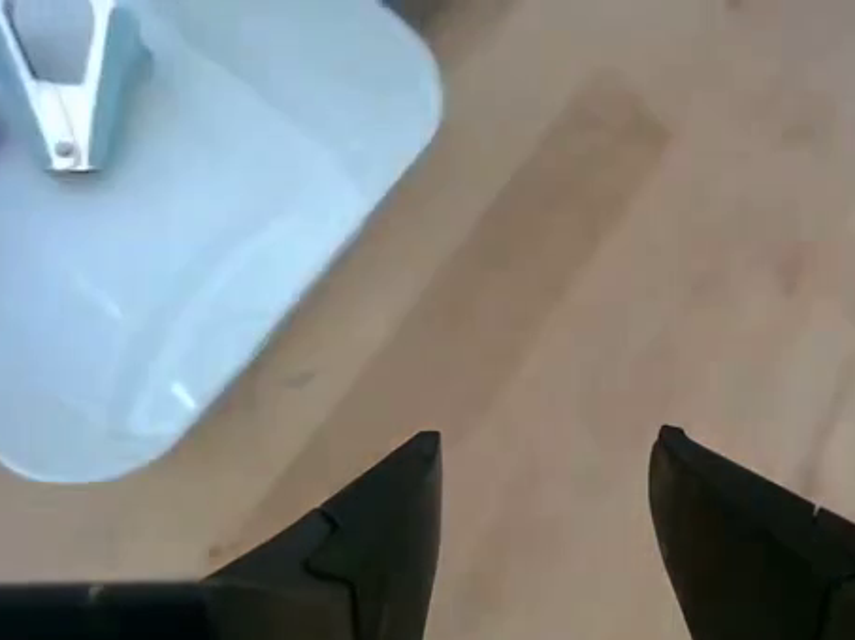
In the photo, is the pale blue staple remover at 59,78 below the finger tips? No.
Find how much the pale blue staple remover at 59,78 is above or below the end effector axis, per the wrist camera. 2.8in up.
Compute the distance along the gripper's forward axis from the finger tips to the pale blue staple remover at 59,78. 4.9in.
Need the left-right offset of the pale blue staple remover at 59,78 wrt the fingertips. 6.1in left.
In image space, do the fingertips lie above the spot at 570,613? Yes.
